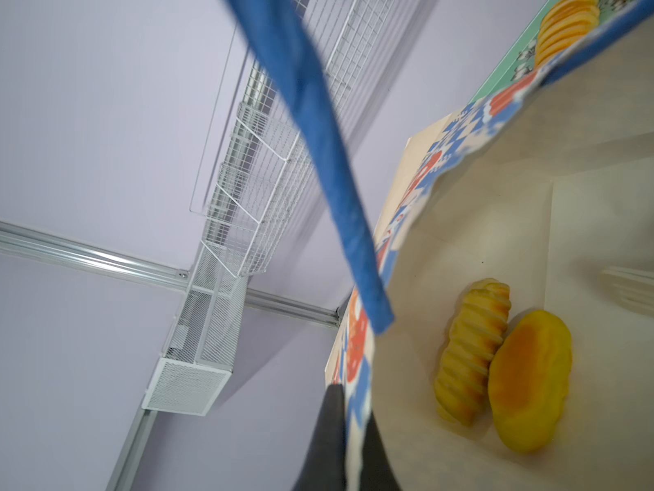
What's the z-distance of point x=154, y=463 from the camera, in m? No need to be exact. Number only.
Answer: 0.46
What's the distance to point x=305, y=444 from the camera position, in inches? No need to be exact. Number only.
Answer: 23
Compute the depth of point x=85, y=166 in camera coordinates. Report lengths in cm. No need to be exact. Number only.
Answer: 51
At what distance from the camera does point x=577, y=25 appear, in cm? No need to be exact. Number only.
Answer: 33
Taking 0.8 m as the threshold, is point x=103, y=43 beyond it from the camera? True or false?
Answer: False.
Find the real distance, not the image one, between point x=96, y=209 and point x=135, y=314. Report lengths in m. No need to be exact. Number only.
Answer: 0.21
